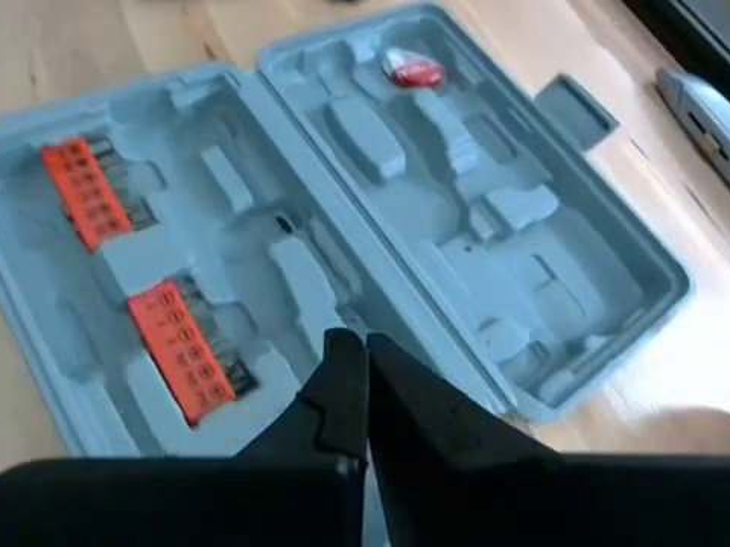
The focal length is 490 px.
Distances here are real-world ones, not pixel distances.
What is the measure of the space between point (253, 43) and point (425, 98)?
0.321 ft

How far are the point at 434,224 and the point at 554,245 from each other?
60mm

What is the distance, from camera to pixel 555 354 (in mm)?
214

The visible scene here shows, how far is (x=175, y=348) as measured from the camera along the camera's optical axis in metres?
0.16

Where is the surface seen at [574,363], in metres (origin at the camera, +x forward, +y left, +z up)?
(0.206, -0.084, -0.036)

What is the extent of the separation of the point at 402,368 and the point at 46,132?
0.18m

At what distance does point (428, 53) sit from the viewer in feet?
0.91

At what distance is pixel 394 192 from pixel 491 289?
62mm

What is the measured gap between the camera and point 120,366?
0.15 metres

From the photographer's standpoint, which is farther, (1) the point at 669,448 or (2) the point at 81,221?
(1) the point at 669,448

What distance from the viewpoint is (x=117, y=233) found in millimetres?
173

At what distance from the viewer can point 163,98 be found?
202 mm

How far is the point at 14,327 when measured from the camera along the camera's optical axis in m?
0.15

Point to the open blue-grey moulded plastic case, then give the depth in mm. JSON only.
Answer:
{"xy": [291, 289], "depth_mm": 182}

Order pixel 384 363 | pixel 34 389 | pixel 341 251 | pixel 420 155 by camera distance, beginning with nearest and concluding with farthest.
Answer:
pixel 384 363 → pixel 34 389 → pixel 341 251 → pixel 420 155

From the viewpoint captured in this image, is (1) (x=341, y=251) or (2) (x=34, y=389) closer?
(2) (x=34, y=389)

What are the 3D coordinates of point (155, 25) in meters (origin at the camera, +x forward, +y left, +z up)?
(0.247, 0.109, 0.130)

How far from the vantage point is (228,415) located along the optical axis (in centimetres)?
15.7
